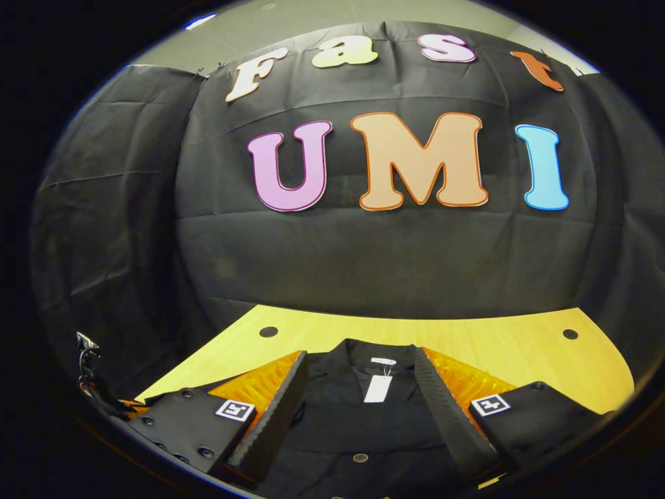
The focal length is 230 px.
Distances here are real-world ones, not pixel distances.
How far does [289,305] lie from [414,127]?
0.748m

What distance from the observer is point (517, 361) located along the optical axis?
307mm

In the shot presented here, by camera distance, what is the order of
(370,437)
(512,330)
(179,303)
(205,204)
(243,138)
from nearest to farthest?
(370,437)
(512,330)
(243,138)
(205,204)
(179,303)

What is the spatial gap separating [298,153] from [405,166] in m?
0.314

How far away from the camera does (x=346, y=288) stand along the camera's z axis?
0.686 metres

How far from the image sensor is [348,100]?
0.550m

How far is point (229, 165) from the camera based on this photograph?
697 millimetres

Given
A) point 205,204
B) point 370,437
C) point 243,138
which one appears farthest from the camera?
point 205,204

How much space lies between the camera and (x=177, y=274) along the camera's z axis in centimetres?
87.6

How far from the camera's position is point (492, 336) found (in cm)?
42.2

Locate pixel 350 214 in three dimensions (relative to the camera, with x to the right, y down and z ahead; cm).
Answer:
(4.9, -11.3, 63.3)

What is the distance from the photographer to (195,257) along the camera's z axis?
84.8cm

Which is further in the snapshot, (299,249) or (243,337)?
(299,249)

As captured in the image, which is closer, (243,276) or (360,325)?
(360,325)

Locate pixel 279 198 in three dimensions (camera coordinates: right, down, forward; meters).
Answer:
(-0.164, -0.180, 0.678)

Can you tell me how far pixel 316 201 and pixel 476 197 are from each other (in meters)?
0.449

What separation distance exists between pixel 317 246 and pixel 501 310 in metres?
0.619

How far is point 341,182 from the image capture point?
2.028 ft

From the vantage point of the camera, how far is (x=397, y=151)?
549mm

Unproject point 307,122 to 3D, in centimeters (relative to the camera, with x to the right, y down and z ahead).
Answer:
(-8.7, -44.5, 60.1)

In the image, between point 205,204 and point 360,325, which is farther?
point 205,204

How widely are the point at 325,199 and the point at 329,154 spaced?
152 millimetres

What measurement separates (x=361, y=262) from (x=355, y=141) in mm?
397
